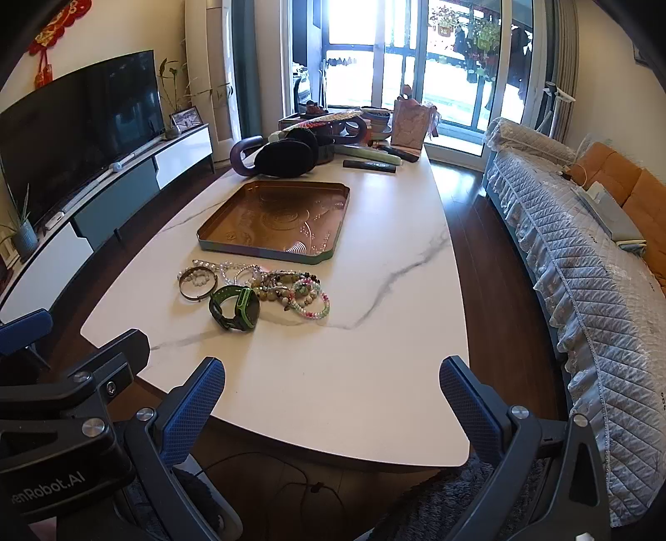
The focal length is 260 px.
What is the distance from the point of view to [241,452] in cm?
51.7

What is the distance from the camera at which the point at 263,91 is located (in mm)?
1723

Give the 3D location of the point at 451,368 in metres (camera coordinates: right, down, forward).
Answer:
(0.050, 0.036, 0.095)

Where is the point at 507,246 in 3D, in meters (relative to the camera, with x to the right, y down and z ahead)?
(0.915, -0.193, 1.098)

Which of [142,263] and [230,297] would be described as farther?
[142,263]

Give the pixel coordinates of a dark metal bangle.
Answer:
(198,284)

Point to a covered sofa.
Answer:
(583, 258)

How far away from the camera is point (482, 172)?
1859 millimetres

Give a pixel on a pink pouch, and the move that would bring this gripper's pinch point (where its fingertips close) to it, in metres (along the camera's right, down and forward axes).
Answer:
[410, 126], offset (0.287, -0.605, 0.645)

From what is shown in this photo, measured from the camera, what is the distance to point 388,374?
0.869 feet

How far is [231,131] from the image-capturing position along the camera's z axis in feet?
5.34

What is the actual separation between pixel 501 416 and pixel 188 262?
448 mm

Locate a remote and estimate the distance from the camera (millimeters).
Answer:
(369, 166), 651 millimeters

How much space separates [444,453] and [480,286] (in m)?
0.88

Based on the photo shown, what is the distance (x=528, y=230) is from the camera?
0.87 meters

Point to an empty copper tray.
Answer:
(276,220)

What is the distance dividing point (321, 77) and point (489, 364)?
361.2cm

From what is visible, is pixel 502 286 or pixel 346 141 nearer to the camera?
pixel 346 141

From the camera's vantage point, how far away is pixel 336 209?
493mm

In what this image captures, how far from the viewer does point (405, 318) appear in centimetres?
31.8

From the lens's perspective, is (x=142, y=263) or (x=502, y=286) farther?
(x=502, y=286)

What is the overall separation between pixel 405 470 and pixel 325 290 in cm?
25.0
